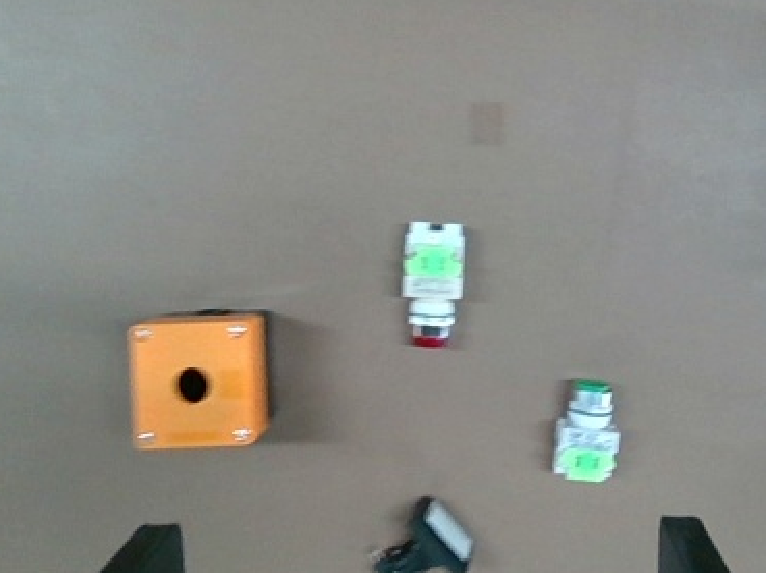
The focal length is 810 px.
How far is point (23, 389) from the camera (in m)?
0.544
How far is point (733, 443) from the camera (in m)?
0.566
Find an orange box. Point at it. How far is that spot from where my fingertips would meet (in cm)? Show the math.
Where the fingertips would meet: pixel (427, 539), depth ≈ 16.4 cm
Orange box: pixel (202, 362), depth ≈ 48.8 cm
Forward = object depth - fingertip depth = 48.8 - 16.4 = 32.4 cm
Right of the fingertips ≈ -15.7 cm
Down from the fingertips ≈ 1.5 cm
Total distance = √(forward² + right² + down²) = √(32.4² + (-15.7)² + 1.5²) = 36.0 cm
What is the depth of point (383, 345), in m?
0.554
